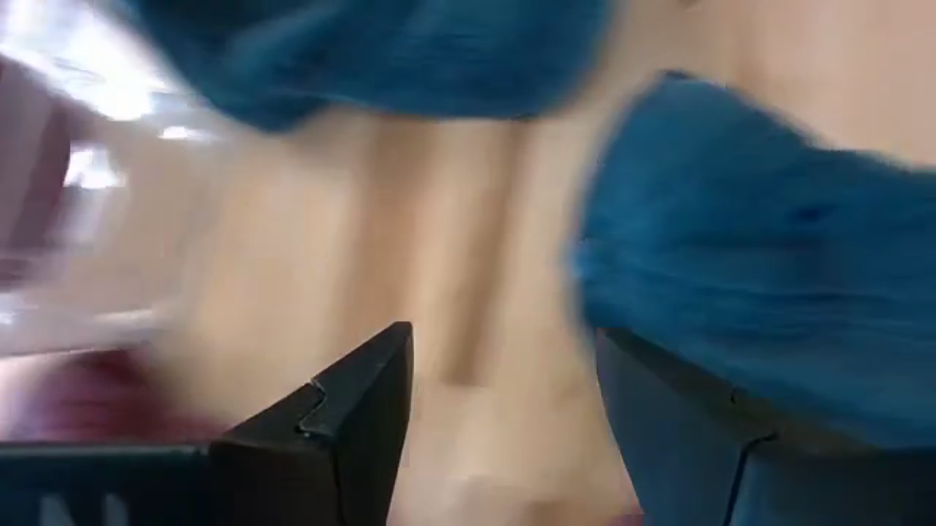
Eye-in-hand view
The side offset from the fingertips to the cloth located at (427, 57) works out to 31 mm left.
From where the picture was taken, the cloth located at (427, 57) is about 222 mm away.
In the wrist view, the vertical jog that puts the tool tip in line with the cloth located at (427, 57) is 72 mm up.
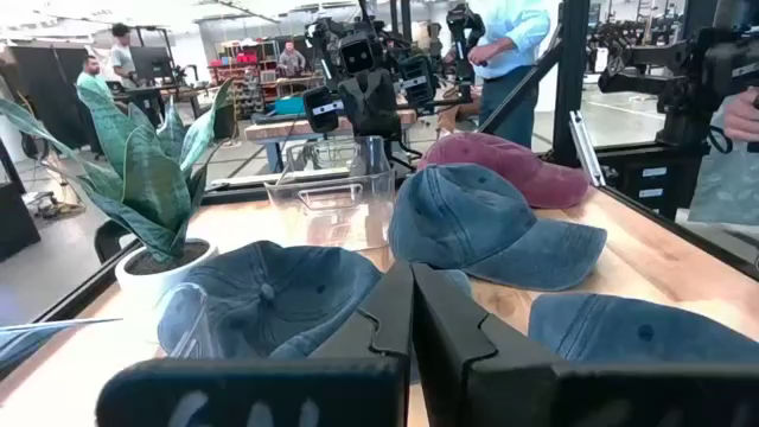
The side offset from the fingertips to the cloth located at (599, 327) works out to 139 mm right.
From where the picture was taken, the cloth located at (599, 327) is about 263 mm away.
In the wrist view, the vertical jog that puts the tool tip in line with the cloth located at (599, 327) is 107 mm down.
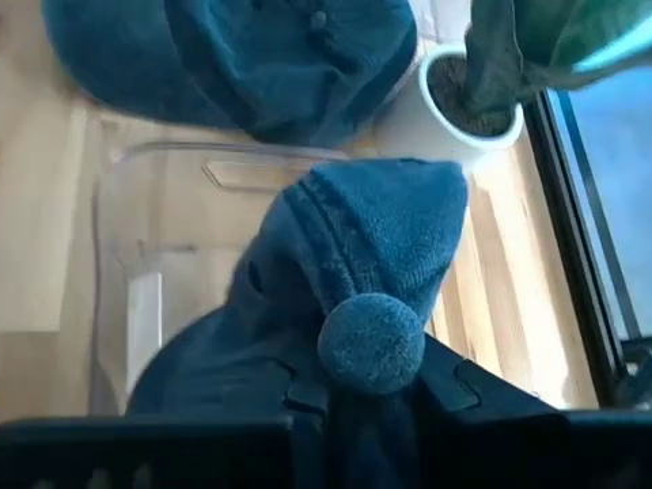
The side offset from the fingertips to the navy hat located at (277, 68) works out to 36 mm left.
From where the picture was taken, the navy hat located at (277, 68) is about 306 mm away.
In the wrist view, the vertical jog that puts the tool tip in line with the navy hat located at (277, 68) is 63 mm up.
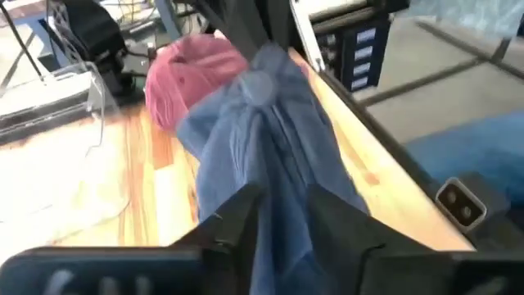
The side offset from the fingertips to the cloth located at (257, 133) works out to 13 mm left.
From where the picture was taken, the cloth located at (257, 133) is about 111 mm away.
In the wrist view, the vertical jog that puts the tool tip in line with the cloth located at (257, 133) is 24 mm up.
